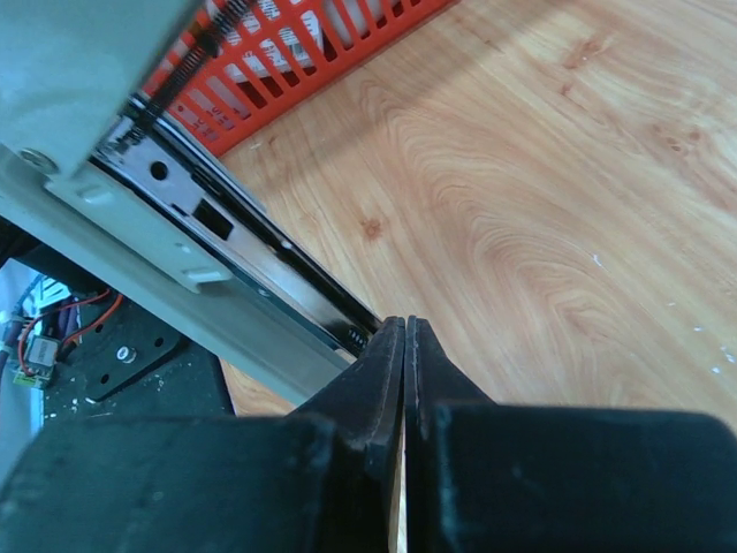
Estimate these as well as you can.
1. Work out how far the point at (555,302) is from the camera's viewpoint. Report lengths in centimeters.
Looks like 22.7 centimeters.
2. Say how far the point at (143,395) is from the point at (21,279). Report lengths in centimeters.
Somewhere around 19.3 centimeters.
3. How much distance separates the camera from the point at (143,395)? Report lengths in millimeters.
299 millimeters, roughly.
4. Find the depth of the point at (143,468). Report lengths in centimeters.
Somewhere near 3.3 centimeters.
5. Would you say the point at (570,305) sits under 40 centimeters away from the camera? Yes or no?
Yes
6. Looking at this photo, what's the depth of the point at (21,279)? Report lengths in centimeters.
The point at (21,279) sits about 40.9 centimeters away.
